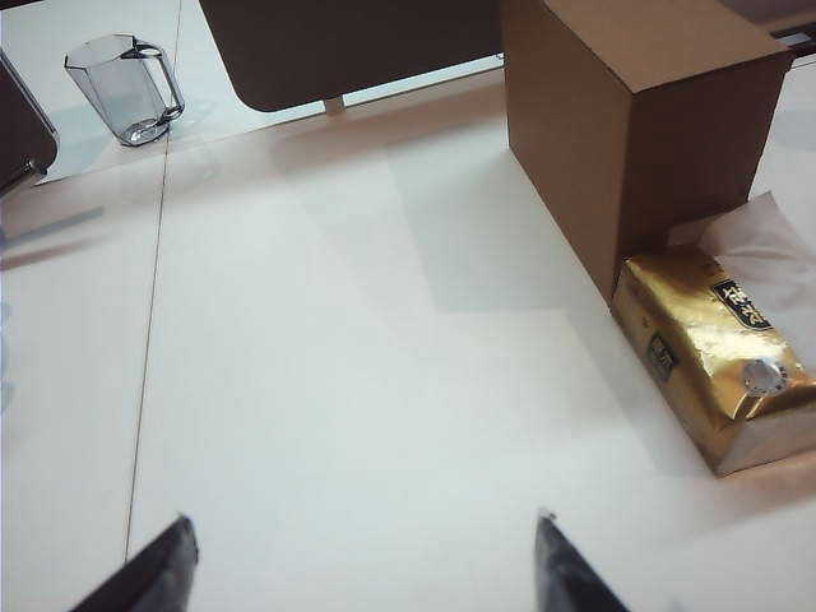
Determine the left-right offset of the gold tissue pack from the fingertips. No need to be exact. Right by 0.17 m
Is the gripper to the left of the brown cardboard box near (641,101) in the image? Yes
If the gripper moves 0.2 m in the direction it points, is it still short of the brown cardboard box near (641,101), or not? Yes
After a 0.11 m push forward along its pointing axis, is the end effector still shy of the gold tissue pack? Yes
